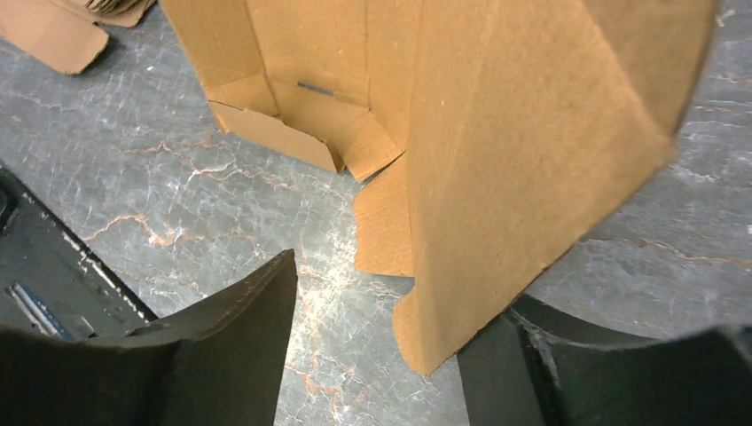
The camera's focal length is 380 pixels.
Question: Guess how far the box at pixel (x=405, y=67) is from the lens. Use a full sentence.
Answer: In camera coordinates, the box at pixel (x=405, y=67) has a depth of 8.2 in.

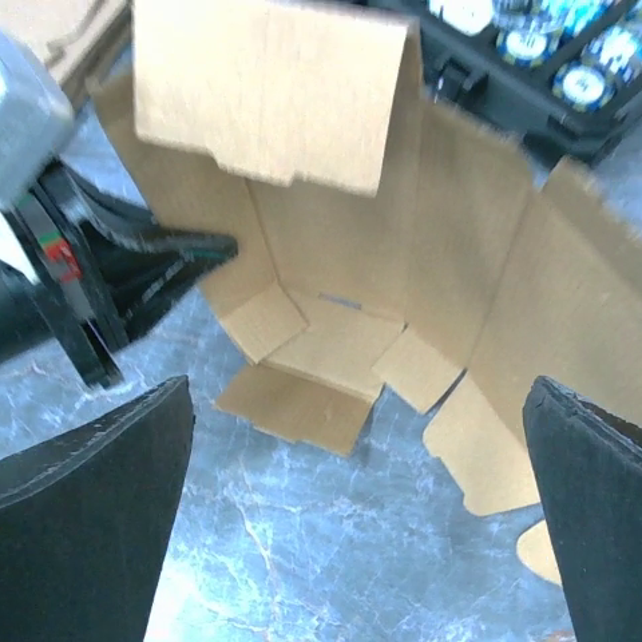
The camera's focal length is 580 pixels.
Question: Guess how far the cardboard at pixel (x=474, y=274) is from the lens. Use a full sentence.
Answer: In camera coordinates, the cardboard at pixel (x=474, y=274) has a depth of 10.4 in.

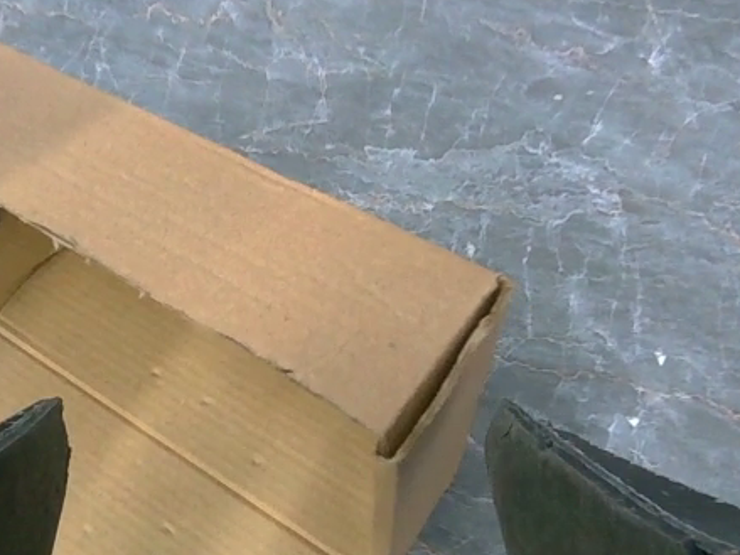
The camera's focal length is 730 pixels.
Question: Guess how far the cardboard at pixel (x=184, y=287) is from the lens. Use a full sentence.
Answer: In camera coordinates, the cardboard at pixel (x=184, y=287) has a depth of 6.5 in.

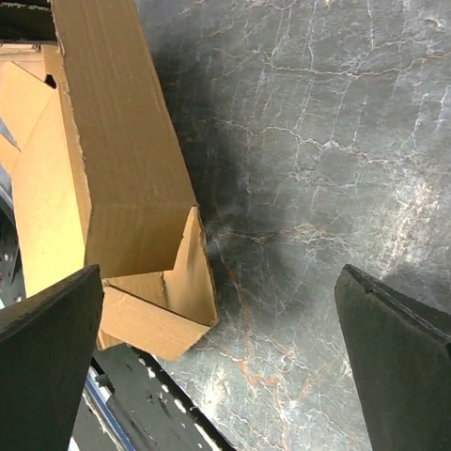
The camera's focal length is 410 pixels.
Question: Guess how far the box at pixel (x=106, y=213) is from the lens. Use a full sentence.
Answer: In camera coordinates, the box has a depth of 6.3 in.

